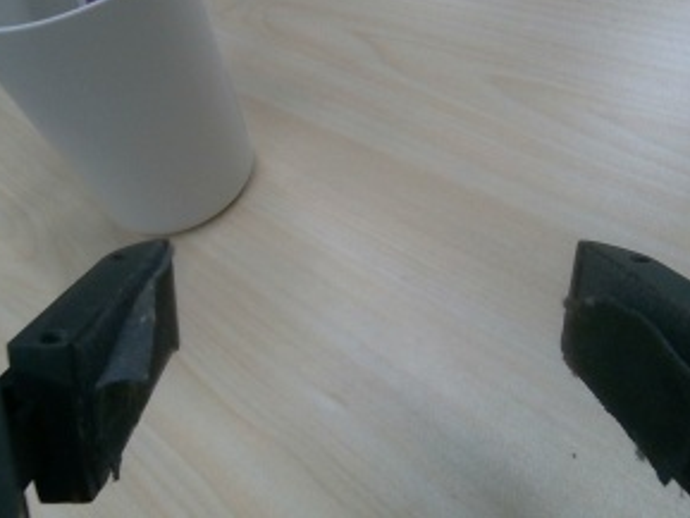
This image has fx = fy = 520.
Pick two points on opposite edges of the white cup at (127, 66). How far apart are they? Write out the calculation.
Physical size ~ 6.9 cm
Edge pixels: (44, 134), (202, 6)
Apparent size = sqrt((202 - 44)**2 + (134 - 6)**2) = 203 px
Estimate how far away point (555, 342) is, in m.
0.157
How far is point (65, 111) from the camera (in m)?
0.163
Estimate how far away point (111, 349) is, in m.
0.073
